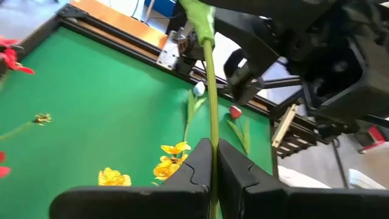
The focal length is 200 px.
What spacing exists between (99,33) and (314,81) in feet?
1.91

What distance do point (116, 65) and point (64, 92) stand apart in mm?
152

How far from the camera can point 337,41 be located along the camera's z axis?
0.445ft

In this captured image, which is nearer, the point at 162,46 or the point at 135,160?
the point at 135,160

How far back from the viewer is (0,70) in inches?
15.95

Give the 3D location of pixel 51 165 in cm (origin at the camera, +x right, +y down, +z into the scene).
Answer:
(-27.5, 10.2, 37.0)

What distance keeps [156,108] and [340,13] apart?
1.504 ft

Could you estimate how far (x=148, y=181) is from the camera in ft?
1.41

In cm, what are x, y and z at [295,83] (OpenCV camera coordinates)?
(28.7, -8.0, 56.5)

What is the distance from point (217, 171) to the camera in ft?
0.29

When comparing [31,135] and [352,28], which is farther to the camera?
[31,135]

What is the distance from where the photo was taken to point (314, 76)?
160 millimetres

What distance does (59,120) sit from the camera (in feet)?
1.36

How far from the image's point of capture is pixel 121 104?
0.49 metres

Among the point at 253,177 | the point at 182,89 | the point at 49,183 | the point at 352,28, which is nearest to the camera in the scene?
the point at 253,177

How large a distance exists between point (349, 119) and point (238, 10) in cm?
11.6

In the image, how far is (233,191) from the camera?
6.8 centimetres
